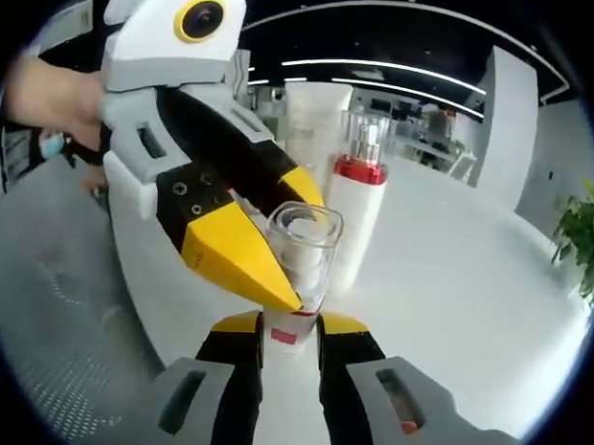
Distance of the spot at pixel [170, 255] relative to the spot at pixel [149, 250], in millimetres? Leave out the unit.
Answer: 38
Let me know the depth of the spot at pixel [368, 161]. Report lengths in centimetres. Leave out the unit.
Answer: 13.2
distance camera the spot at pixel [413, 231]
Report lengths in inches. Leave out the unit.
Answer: 12.4
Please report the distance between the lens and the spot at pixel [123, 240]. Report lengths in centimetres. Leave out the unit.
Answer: 22.4
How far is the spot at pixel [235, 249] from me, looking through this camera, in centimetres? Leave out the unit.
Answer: 6.0
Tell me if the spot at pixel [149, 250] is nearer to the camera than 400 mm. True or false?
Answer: True
